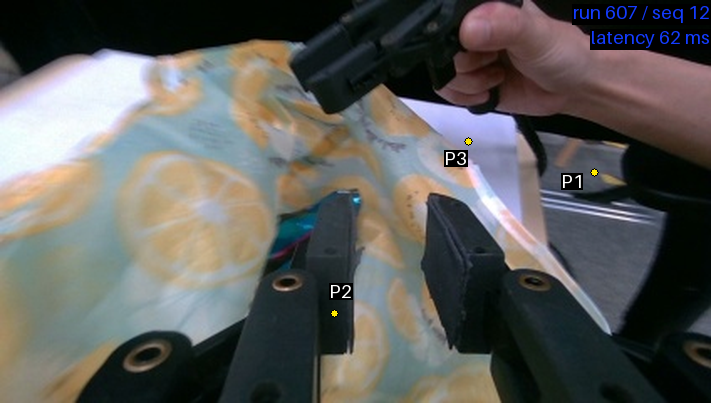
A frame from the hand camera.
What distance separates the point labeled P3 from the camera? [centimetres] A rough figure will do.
about 36 cm
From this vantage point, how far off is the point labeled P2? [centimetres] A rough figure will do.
about 7 cm
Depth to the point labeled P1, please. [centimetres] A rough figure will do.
about 138 cm
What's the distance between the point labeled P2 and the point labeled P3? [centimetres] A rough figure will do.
about 32 cm
